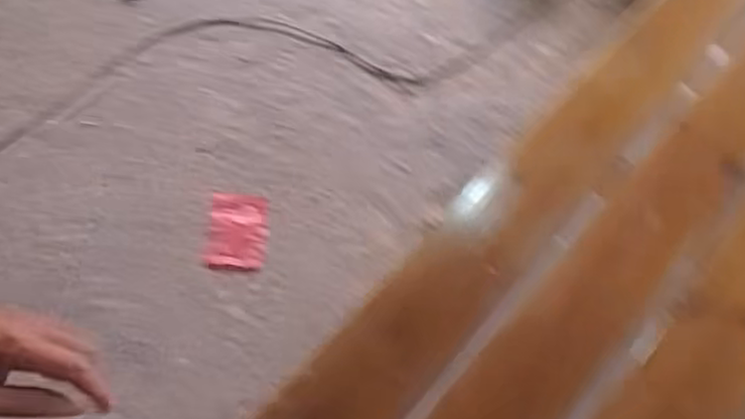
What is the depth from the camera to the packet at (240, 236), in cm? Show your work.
Opposite edges: (235, 194), (235, 269)
Physical size across the view ~ 17.1 cm
Size in the image = 269 - 194 = 75 px
Focal length ~ 740 px
Depth = focal length * physical size / size in the image = 740 * 17.1 / 75 = 168.7 cm
